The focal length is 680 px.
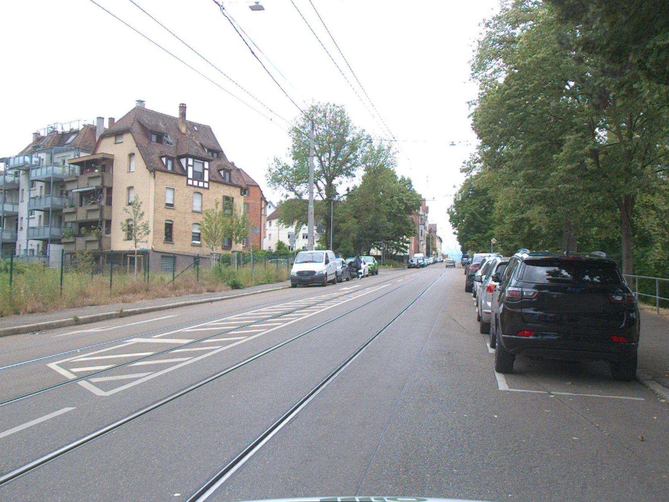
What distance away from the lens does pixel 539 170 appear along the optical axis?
70.5ft

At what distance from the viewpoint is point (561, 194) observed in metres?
23.0

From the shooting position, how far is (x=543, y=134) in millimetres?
25640

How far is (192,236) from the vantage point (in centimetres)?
6589

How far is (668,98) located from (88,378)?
10093 millimetres

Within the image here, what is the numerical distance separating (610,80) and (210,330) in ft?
31.6

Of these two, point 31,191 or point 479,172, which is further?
point 31,191

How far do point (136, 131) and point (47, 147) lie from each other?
16028 millimetres

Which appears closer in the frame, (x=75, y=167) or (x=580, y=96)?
(x=580, y=96)

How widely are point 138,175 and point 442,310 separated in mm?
49660

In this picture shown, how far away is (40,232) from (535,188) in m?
61.2

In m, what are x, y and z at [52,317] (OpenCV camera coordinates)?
(-6.81, 1.53, 16.34)

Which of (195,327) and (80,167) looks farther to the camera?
(80,167)

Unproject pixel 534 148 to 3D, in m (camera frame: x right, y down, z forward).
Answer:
(6.29, -3.06, 21.12)

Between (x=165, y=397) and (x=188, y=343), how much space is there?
14.8 feet

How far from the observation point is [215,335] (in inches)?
514

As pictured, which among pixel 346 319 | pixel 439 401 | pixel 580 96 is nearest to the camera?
pixel 439 401

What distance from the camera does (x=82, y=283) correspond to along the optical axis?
20176mm

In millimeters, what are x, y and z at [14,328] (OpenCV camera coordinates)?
(-6526, 1507, 13818)

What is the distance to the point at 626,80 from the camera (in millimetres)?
13805

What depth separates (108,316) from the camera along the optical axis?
17.3 metres

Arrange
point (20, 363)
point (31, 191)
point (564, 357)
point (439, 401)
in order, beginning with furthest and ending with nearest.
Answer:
point (31, 191) → point (20, 363) → point (564, 357) → point (439, 401)

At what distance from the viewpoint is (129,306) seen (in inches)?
781
